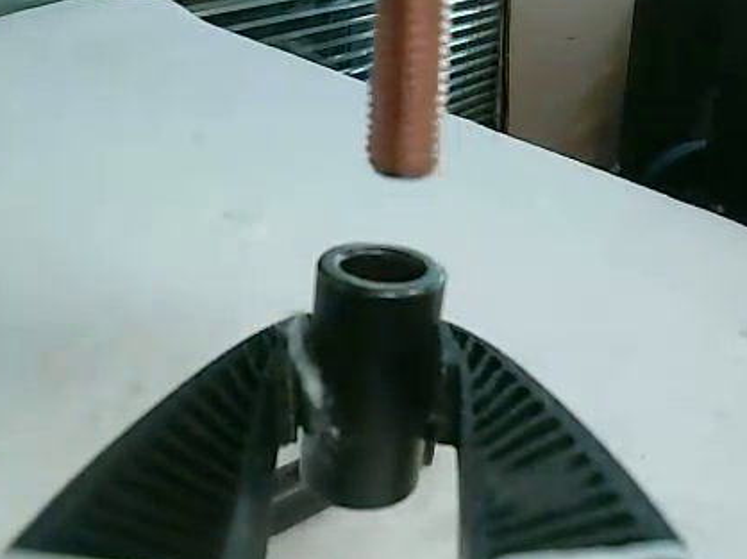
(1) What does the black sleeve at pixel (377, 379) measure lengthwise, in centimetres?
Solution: ~4.2 cm.
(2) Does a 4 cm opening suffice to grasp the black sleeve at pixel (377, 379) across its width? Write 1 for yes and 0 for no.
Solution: 1
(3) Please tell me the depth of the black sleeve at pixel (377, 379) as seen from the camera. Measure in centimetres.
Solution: ~12.0 cm.
